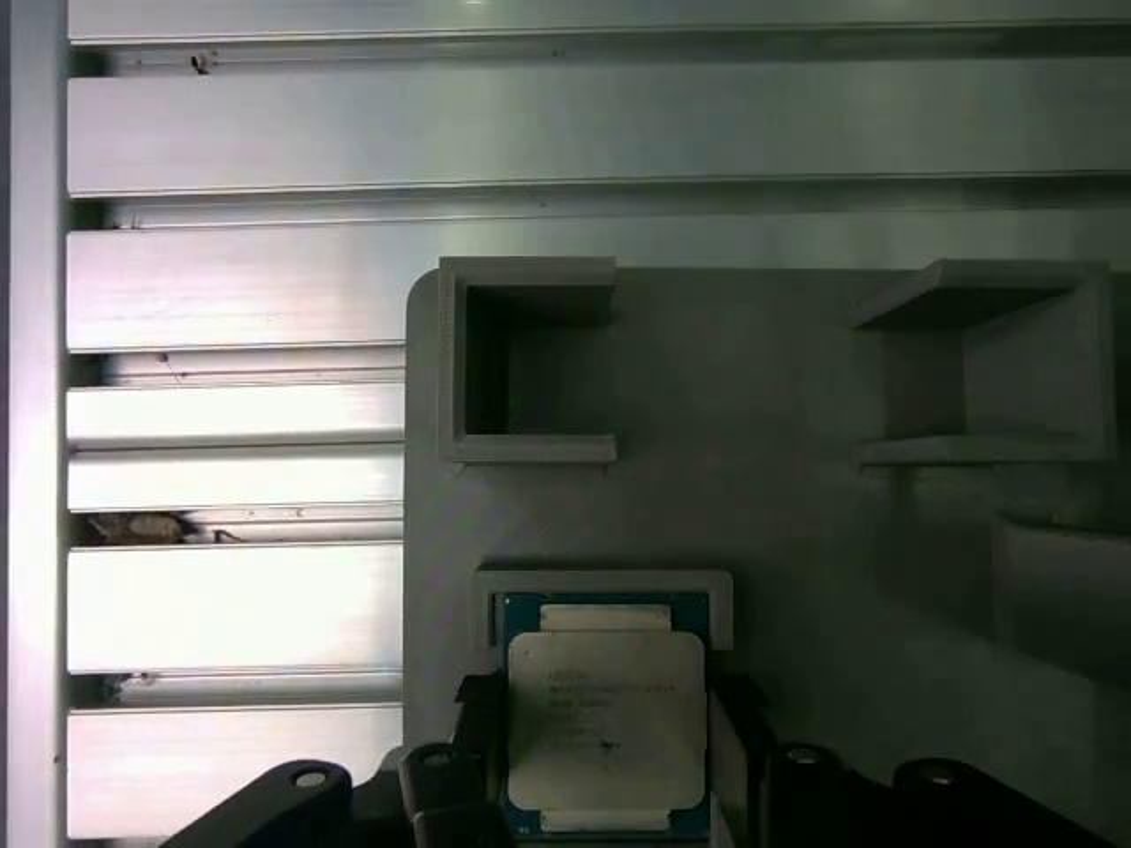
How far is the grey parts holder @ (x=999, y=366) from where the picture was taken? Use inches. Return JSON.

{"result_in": 6.1}

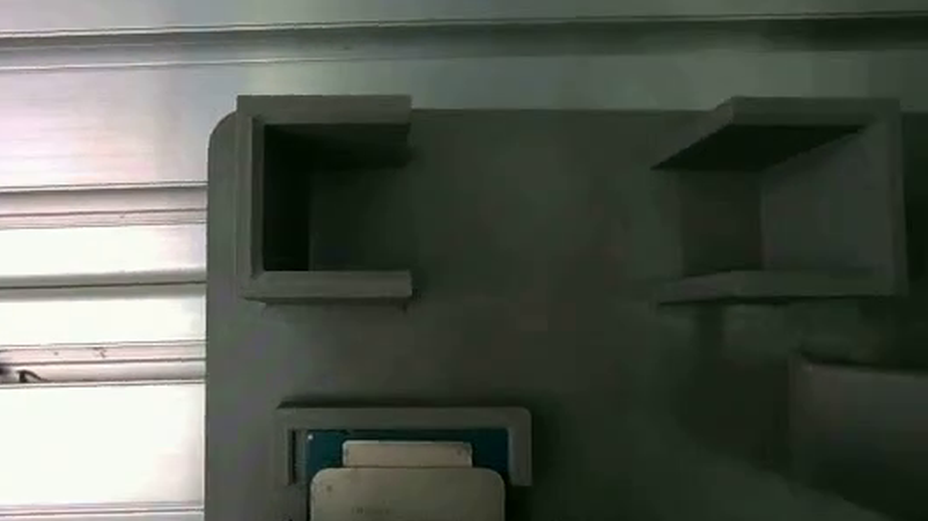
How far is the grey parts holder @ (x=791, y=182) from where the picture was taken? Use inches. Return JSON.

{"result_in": 6.2}

